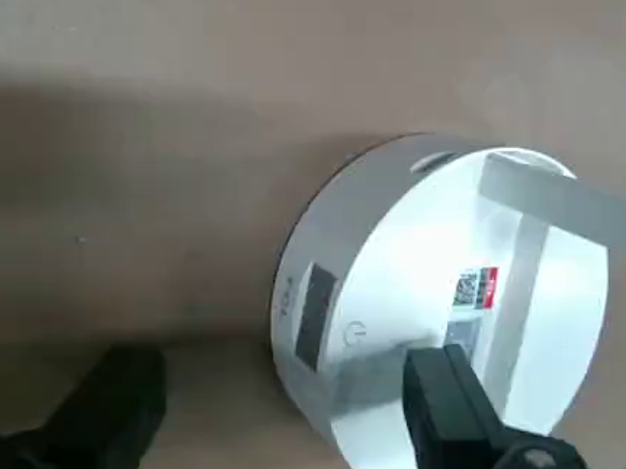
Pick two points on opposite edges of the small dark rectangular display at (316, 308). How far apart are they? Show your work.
Physical size ≈ 2.8 cm
Opposite edges: (304, 362), (325, 269)
Apparent size = sqrt((325 - 304)^2 + (362 - 269)^2) = 95 px
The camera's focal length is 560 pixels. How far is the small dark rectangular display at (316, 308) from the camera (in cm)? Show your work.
Distance from the camera = focal length * physical size / apparent size = 560 * 2.8 / 95 = 16.5 cm
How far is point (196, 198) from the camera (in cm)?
16.2
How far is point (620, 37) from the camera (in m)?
0.24
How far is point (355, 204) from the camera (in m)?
0.16
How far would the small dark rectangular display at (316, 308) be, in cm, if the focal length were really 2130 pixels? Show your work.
Distance from the camera = focal length * physical size / apparent size = 2130 * 2.8 / 95 = 62.8 cm
